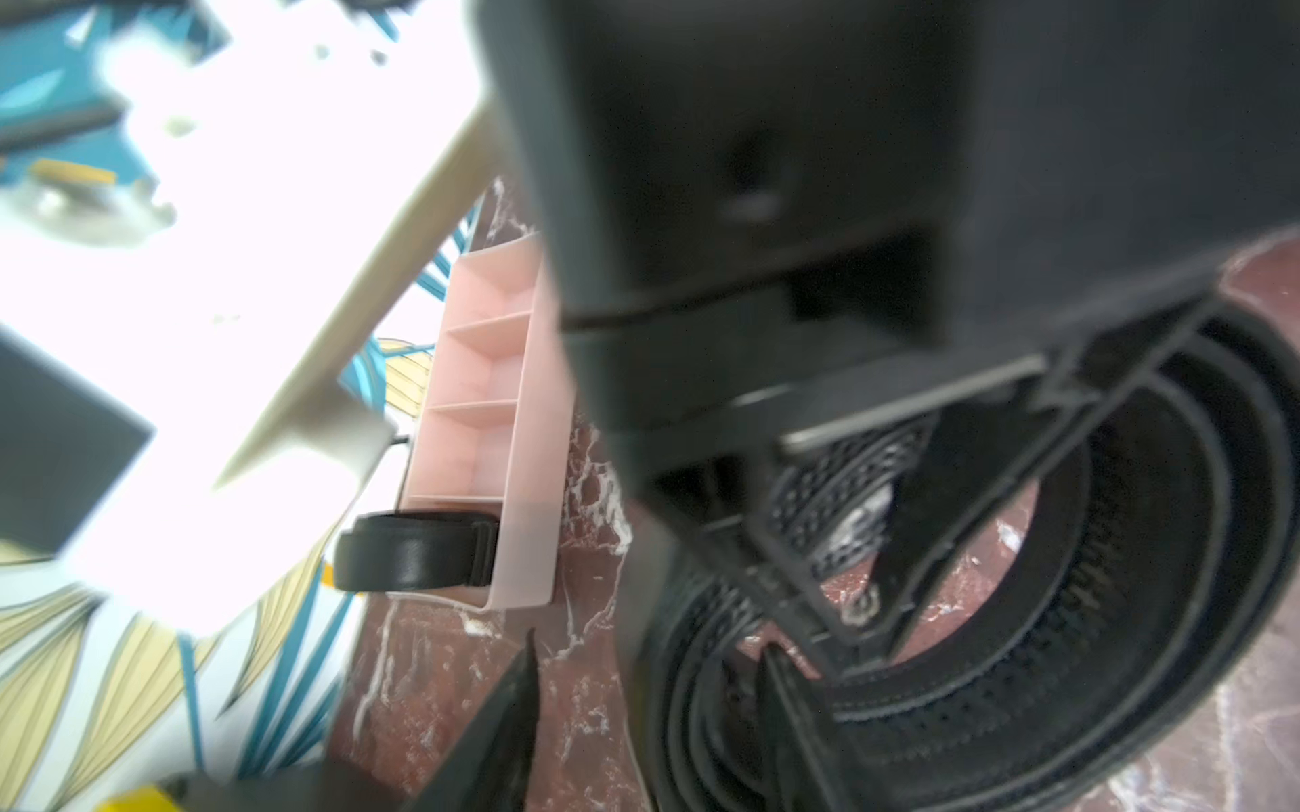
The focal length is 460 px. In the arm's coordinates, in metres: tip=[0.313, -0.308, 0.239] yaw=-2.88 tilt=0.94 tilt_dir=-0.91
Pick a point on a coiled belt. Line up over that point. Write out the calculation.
Coiled belt: pixel (414, 552)
Where the gripper would land: (649, 661)
Error right in the picture ≈ -0.223 m
Error up in the picture ≈ 0.036 m
Picture right, in the arm's axes = (cos(yaw), sin(yaw)) = (cos(-2.88), sin(-2.88)) = (-0.966, -0.259)
Picture up, in the arm's axes = (-sin(yaw), cos(yaw)) = (0.259, -0.966)
Move = error right * picture right + error up * picture up = -0.223 * (-0.966, -0.259) + 0.036 * (0.259, -0.966) = (0.225, 0.023) m
Goal = tip + move = (0.313, -0.308) + (0.225, 0.023) = (0.538, -0.285) m
Length of the move = sqrt(0.225^2 + 0.023^2) = 0.226 m
Lined up before moving (within 0.02 m)? 0.226 >= 0.02, so no
